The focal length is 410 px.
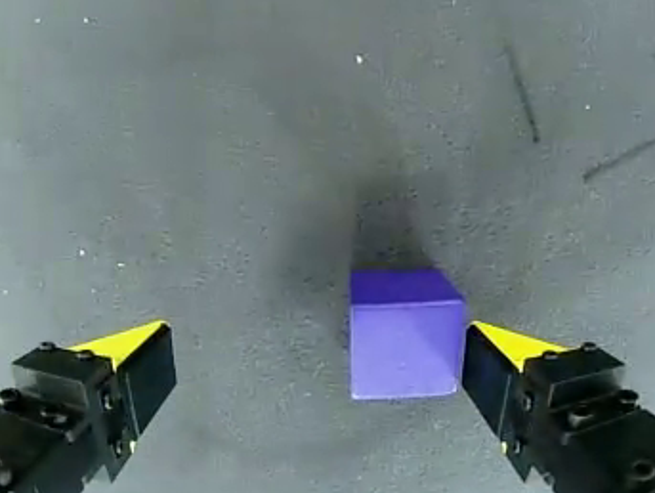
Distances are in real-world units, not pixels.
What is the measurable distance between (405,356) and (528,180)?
0.07m

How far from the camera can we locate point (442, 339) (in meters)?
0.10

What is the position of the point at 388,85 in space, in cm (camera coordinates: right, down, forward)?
(1.9, -4.9, 11.6)

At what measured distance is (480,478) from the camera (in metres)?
0.15

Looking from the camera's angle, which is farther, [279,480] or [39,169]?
[279,480]

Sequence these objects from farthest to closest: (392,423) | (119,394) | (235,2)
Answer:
(392,423)
(235,2)
(119,394)

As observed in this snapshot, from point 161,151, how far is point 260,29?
0.05 meters

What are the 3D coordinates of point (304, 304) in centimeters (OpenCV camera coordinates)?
(-0.7, 1.9, 13.2)

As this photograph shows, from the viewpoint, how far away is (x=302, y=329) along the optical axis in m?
0.13

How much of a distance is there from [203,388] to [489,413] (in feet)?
0.33

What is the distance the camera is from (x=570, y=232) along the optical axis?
0.402 feet

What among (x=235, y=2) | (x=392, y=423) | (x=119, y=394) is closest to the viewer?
(x=119, y=394)

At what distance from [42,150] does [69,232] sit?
0.113 ft

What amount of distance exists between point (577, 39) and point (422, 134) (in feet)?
0.23

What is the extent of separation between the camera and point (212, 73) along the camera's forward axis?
0.12 metres

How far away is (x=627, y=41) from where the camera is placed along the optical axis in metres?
0.11

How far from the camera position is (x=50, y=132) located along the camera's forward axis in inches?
4.93

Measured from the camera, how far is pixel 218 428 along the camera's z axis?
146mm

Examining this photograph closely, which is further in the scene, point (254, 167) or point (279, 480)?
point (279, 480)

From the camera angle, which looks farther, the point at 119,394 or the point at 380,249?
the point at 380,249

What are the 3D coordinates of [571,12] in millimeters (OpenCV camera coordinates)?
(88, -80, 106)

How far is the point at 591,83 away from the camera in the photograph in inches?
4.38
